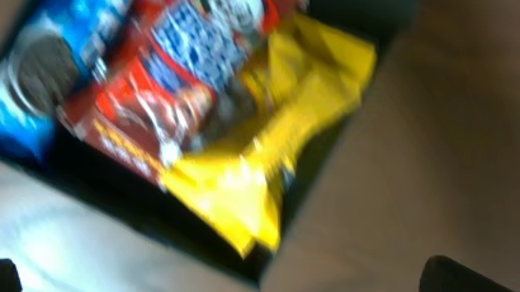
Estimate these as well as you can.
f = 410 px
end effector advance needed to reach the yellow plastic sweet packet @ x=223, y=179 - 4.5 inches
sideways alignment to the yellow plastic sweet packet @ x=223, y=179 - right by 0.2 inches
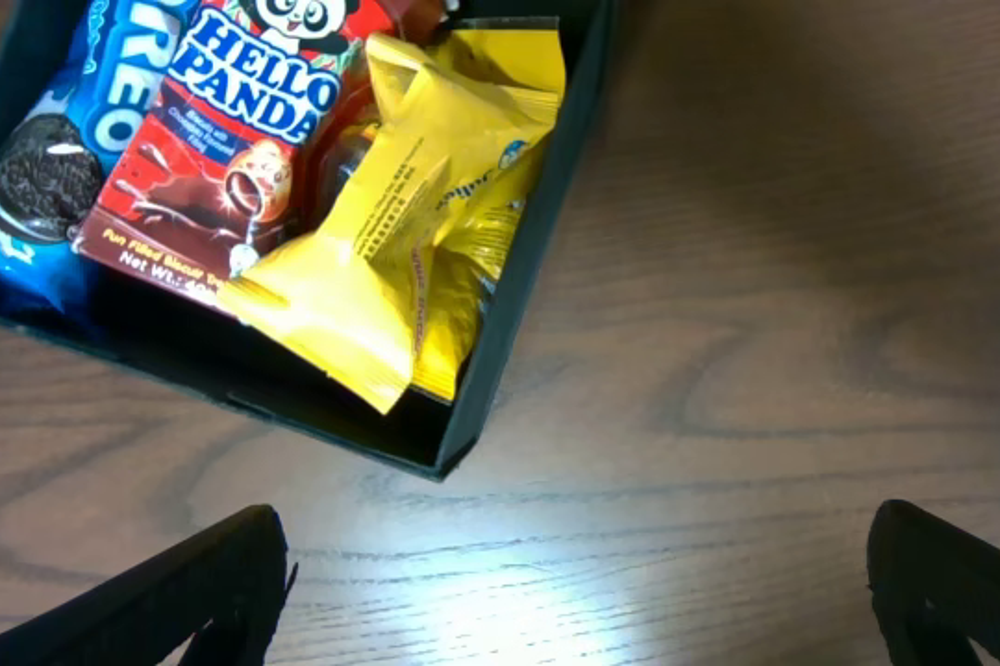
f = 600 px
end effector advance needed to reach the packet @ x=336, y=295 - 4.4 inches
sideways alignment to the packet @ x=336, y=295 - left by 3.0 inches
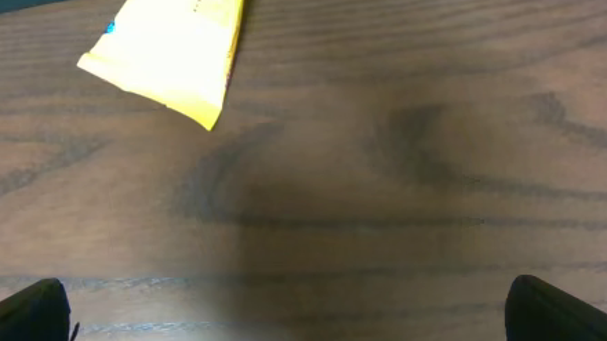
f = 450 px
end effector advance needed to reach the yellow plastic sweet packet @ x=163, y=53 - 5.1 inches
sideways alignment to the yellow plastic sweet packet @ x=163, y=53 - left by 2.1 inches
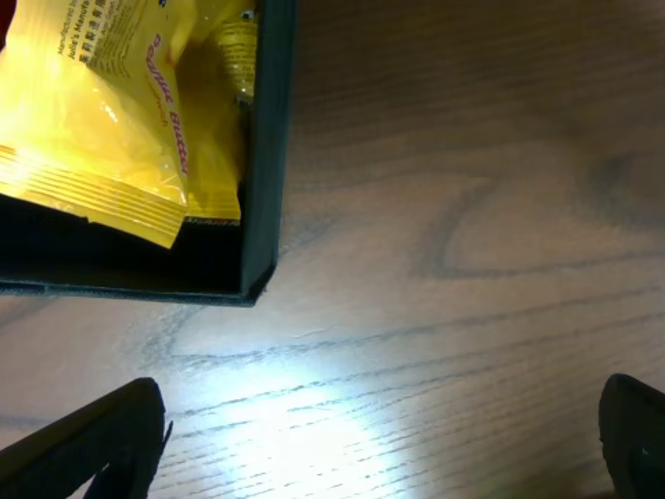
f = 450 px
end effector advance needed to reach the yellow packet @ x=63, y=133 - 1.8 inches
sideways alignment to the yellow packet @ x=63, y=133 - left by 3.2 inches
